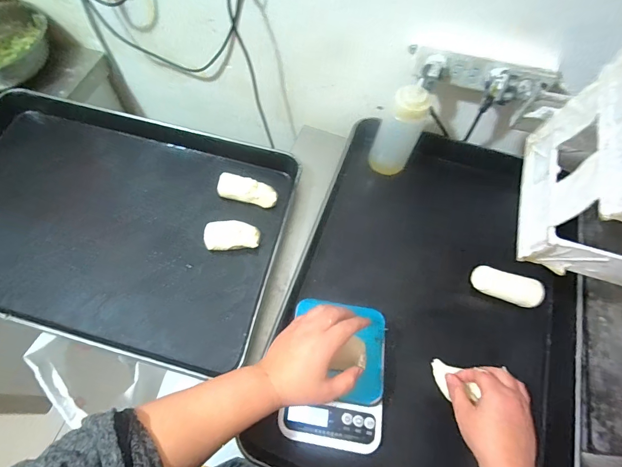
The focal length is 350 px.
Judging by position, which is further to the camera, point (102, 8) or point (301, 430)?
point (102, 8)

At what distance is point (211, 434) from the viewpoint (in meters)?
0.320

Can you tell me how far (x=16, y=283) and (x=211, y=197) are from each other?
0.340 meters

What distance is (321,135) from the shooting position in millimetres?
716

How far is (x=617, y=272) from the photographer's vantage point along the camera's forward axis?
359 mm

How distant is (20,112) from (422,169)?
0.784m

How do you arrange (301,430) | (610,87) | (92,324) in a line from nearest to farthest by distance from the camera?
(610,87)
(301,430)
(92,324)

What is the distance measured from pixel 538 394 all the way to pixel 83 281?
711 mm

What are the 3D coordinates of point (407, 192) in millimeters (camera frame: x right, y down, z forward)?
(177, -76, 684)

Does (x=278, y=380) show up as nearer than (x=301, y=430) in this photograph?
Yes

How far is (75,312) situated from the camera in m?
0.507

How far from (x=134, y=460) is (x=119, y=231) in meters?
0.408

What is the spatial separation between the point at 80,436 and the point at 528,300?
0.603 m

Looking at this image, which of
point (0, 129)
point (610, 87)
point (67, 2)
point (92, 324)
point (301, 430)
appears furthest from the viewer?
point (67, 2)

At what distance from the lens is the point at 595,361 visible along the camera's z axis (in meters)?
0.503

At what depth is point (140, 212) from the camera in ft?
1.951

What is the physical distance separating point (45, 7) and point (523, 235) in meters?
0.982

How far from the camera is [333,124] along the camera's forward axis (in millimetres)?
761

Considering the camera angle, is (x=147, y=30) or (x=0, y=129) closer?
(x=0, y=129)

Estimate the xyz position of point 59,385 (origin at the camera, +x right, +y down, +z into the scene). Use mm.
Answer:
(-417, 251, 537)

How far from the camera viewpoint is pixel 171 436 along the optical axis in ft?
0.985

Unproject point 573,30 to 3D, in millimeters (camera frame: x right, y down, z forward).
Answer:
(357, -279, 526)

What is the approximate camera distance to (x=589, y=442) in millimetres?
470
